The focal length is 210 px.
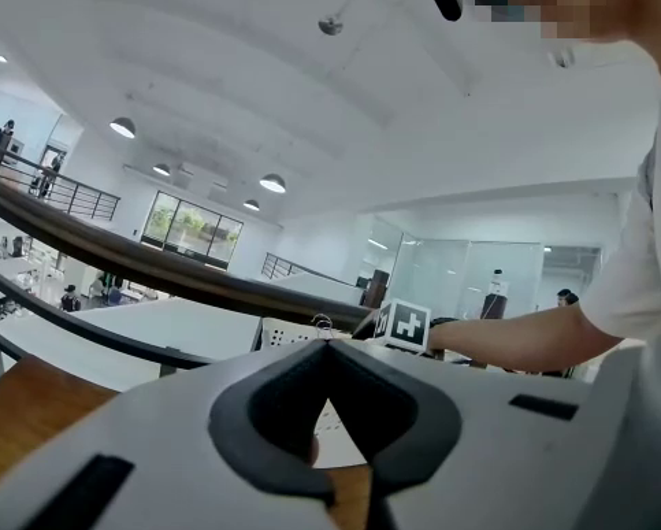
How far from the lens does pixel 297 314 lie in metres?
0.529

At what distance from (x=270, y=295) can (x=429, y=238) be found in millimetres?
4374

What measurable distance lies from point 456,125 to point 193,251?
280.85 inches

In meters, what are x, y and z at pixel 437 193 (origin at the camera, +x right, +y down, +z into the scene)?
(1.149, -0.737, 1.985)

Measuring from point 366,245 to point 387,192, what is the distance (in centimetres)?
124.6

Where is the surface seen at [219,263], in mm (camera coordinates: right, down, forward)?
(-3557, 16, 6167)

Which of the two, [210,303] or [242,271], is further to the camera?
[242,271]

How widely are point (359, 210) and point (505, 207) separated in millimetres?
2566

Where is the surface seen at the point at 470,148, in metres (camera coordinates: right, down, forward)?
(1.460, -1.157, 1.696)

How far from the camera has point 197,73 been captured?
2.293m

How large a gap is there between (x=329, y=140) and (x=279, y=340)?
4.270 meters

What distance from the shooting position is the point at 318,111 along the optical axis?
3.013 metres

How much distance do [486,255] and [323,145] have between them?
12.489ft

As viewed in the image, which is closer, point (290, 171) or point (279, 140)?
point (279, 140)

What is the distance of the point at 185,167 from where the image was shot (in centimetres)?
471.9

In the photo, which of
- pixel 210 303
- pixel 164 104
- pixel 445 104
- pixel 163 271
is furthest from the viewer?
pixel 164 104

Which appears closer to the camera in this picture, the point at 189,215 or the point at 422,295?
the point at 422,295

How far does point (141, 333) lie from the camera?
1438mm

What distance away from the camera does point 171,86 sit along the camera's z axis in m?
2.518

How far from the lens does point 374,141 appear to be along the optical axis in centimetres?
327.1

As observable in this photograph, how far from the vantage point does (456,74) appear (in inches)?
61.40

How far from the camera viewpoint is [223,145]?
4.443 meters

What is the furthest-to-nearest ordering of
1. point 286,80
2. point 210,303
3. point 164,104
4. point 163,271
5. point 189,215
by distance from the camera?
point 189,215
point 164,104
point 286,80
point 210,303
point 163,271
